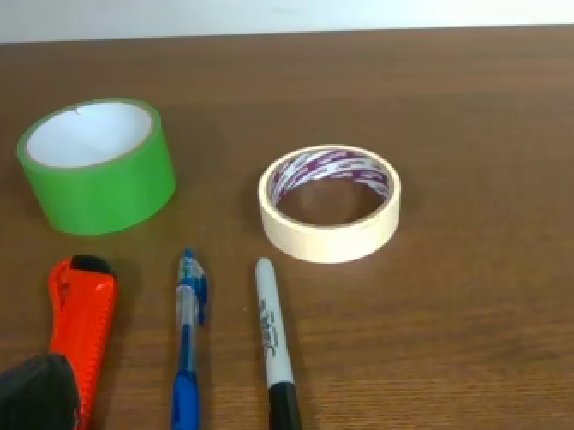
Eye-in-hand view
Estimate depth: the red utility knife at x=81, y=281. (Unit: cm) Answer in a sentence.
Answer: The range from the camera to the red utility knife at x=81, y=281 is 30.4 centimetres.
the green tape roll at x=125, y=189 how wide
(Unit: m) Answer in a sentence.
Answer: The breadth of the green tape roll at x=125, y=189 is about 0.081 metres.
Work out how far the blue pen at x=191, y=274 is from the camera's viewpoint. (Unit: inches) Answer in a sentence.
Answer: The estimated depth of the blue pen at x=191, y=274 from the camera is 12.4 inches.
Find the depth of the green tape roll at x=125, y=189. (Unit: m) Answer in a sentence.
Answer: The green tape roll at x=125, y=189 is at a depth of 0.341 metres.
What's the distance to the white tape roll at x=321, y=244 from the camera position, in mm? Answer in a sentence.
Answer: Measured from the camera, the white tape roll at x=321, y=244 is 325 millimetres away.
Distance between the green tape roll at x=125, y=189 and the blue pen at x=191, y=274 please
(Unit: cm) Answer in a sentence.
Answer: The Euclidean distance from the green tape roll at x=125, y=189 to the blue pen at x=191, y=274 measures 7.2 centimetres.
